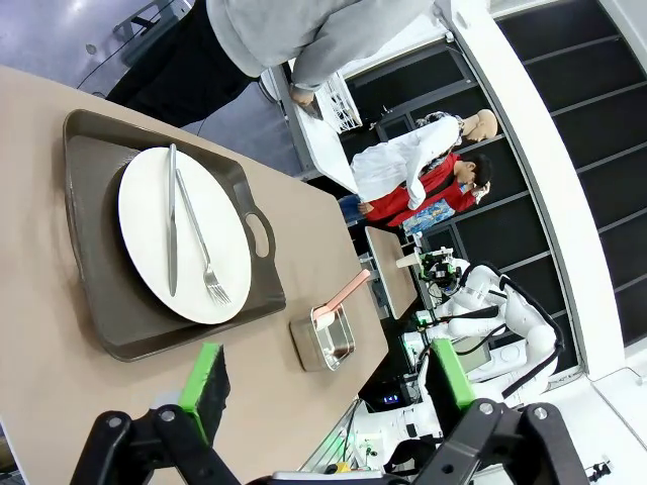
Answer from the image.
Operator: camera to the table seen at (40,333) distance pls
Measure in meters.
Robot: ~0.25 m
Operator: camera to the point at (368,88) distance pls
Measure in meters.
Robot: ~4.61 m
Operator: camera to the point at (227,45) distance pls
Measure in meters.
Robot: ~0.82 m
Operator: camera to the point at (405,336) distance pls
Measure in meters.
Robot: ~2.17 m
